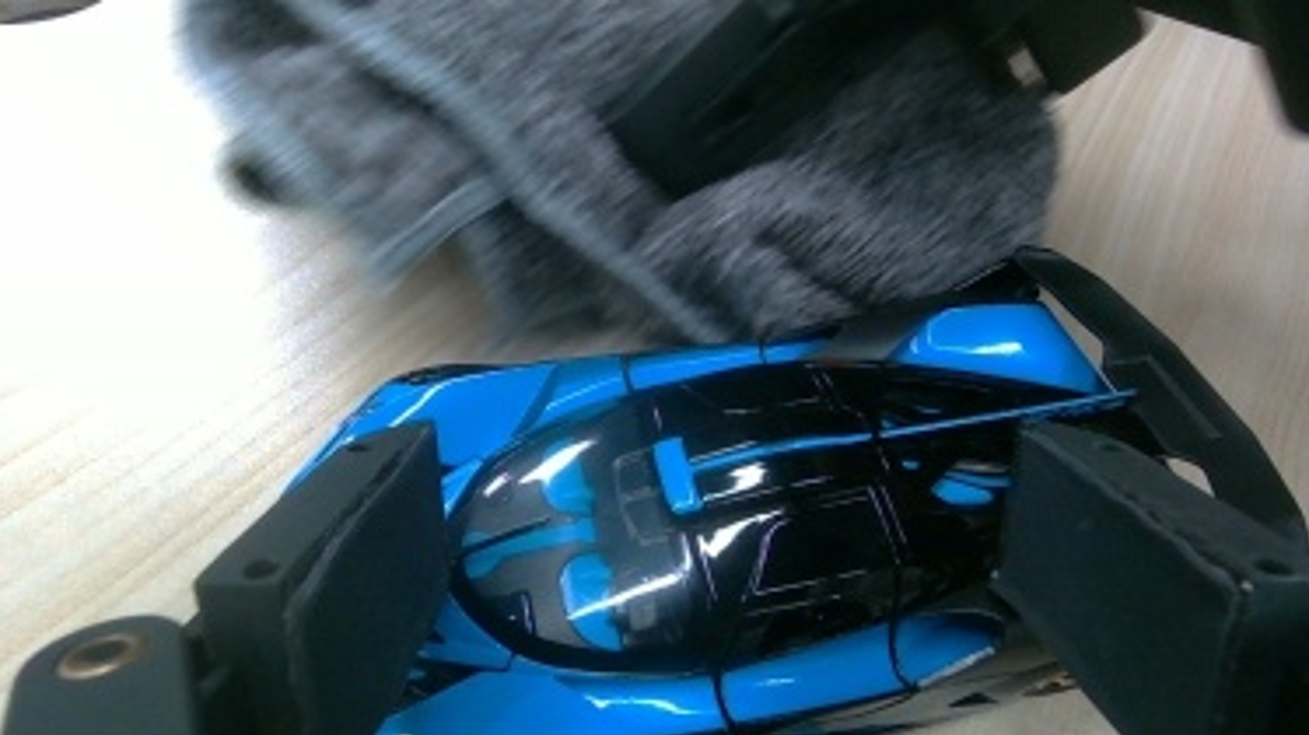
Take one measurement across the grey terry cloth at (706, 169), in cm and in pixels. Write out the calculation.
Real span ≈ 14.0 cm
Edges: (250, 169), (1051, 169)
Apparent span = 1051 - 250 = 801 px
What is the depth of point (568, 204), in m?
0.12
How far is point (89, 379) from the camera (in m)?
0.14
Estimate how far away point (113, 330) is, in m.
0.15
